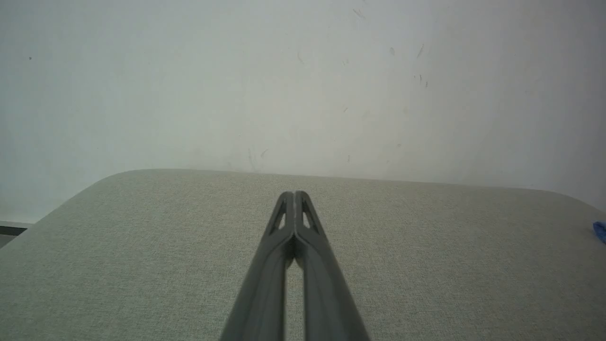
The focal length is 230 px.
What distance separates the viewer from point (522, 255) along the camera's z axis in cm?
29.8

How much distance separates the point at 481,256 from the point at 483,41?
48.2 cm

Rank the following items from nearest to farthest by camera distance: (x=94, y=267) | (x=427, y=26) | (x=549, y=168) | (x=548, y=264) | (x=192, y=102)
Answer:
(x=94, y=267) → (x=548, y=264) → (x=427, y=26) → (x=192, y=102) → (x=549, y=168)

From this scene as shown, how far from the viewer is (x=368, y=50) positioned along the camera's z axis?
1.711ft

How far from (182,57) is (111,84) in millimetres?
197

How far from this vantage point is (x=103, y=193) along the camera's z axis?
0.412 metres

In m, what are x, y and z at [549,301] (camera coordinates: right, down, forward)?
(0.271, 0.151, 0.238)

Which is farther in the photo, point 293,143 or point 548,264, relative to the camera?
point 293,143

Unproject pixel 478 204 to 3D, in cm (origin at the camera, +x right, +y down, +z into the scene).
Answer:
(32.5, 7.5, 42.3)

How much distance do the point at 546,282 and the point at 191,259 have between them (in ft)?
1.370

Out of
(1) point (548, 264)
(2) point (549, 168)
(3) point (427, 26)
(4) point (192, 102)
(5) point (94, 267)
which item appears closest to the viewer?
(5) point (94, 267)

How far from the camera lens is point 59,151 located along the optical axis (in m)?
0.635

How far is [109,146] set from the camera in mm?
625

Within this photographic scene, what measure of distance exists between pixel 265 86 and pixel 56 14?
0.492 metres

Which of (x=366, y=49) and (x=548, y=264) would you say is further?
(x=366, y=49)

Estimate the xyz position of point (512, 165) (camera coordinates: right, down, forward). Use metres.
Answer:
(0.587, 0.003, 0.636)

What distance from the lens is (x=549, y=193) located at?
0.534m

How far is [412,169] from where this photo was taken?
64.5cm

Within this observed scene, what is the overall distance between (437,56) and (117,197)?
27.69 inches

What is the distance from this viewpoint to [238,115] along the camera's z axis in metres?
0.589

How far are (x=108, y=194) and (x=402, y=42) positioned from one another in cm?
65.6

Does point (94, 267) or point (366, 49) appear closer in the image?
point (94, 267)

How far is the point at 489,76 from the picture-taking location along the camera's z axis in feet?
1.772
